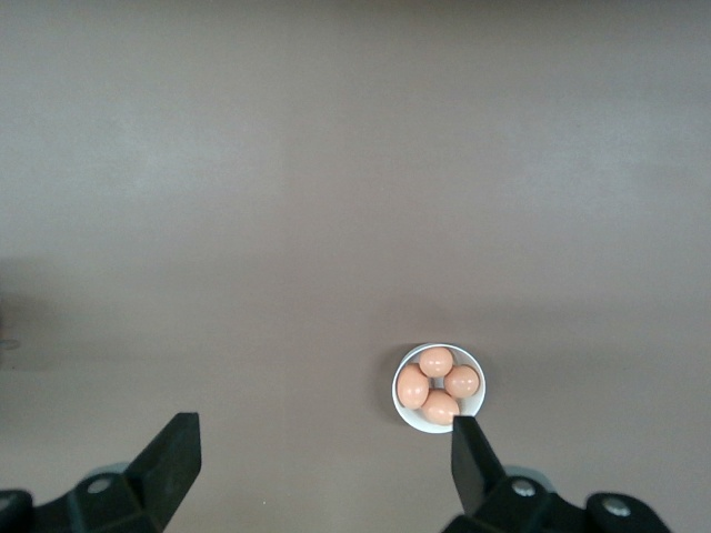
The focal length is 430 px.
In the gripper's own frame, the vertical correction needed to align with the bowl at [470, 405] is 16.1 cm down.
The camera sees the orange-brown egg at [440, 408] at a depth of 52.4 cm.
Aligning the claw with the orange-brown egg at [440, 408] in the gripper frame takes 11.5 cm to the right and 15.2 cm down.
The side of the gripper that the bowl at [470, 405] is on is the right.
